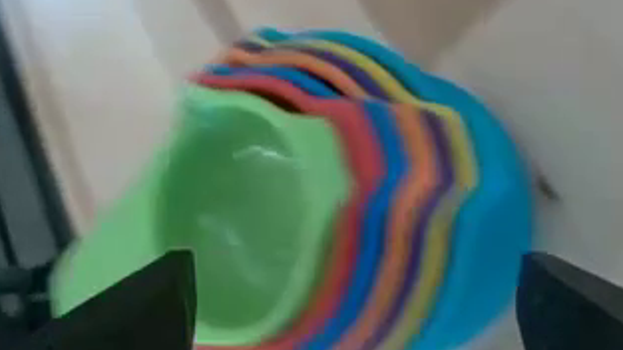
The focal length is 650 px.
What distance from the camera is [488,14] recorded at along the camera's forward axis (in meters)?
0.180

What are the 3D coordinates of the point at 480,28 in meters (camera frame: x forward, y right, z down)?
(0.182, 0.047, -0.041)

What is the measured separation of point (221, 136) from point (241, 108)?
12 millimetres

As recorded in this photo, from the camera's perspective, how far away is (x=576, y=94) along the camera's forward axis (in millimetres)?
164

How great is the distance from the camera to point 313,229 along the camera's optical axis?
0.120m

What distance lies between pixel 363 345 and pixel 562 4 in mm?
103

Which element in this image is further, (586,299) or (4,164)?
(4,164)

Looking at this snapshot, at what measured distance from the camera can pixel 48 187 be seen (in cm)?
33.1

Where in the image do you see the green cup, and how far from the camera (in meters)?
[233, 225], 0.147 meters

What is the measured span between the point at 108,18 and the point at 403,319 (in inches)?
9.18

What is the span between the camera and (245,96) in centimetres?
13.6

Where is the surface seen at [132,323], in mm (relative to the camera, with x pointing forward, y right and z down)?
(77, -21, 18)

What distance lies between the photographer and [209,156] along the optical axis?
0.147 metres

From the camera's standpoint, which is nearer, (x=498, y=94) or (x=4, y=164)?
(x=498, y=94)

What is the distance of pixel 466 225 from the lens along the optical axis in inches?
5.02

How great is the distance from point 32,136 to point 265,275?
25.0cm

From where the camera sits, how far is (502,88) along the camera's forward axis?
0.579 feet

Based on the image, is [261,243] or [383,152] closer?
[383,152]
